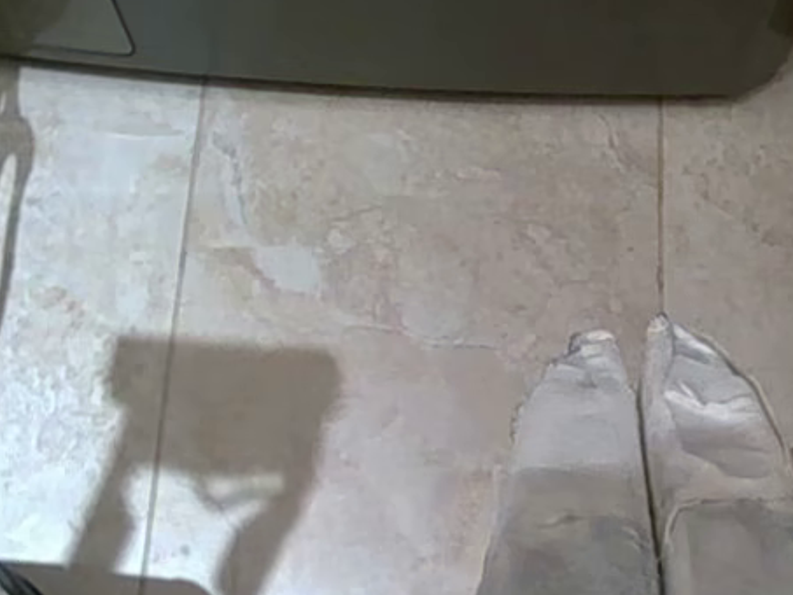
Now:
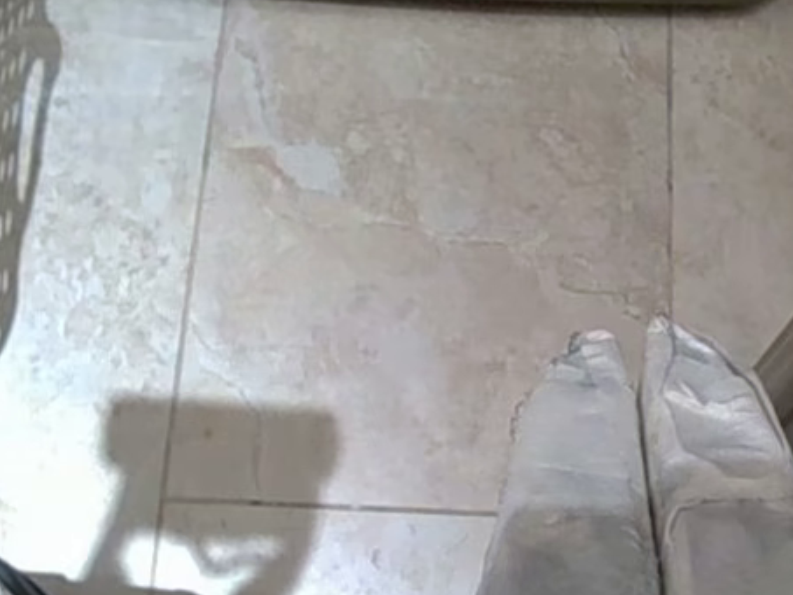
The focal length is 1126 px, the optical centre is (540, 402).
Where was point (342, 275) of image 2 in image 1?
[323, 382]
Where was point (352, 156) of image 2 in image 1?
[333, 256]
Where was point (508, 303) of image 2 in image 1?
[494, 410]
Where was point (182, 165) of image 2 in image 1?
[159, 267]
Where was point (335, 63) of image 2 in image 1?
[316, 158]
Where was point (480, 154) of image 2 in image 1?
[465, 253]
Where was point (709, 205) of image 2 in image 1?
[701, 304]
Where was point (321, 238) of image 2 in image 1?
[301, 343]
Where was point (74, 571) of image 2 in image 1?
out of view
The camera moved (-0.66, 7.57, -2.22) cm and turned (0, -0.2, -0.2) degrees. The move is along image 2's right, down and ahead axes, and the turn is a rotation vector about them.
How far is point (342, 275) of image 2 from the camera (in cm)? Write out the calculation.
Match in image 1: (323, 382)
Lens distortion: small
Without the rotation = (323, 382) rotated by (0, 0.2, 0.2) degrees = (327, 381)
Parallax in y = 381 - 275 = 106 px
Pixels from centre = 381 - 402 = -21 px
Depth = (focal length * move down - pixels from centre * move ahead) / parallax = (1126 * 7.57 - (-21) * (-2.22)) / 106 = (8523.82 - 46.62) / 106 = 8477.2 / 106 = 80.0 cm
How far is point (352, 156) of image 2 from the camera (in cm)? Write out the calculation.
Match in image 1: (333, 256)
Lens distortion: small
Without the rotation = (333, 256) rotated by (0, 0.2, 0.2) degrees = (338, 255)
Parallax in y = 255 - 156 = 99 px
Pixels from centre = 255 - 402 = -147 px
Depth = (focal length * move down - pixels from centre * move ahead) / parallax = (1126 * 7.57 - (-147) * (-2.22)) / 99 = (8523.82 - 326.34) / 99 = 8197.48 / 99 = 82.8 cm
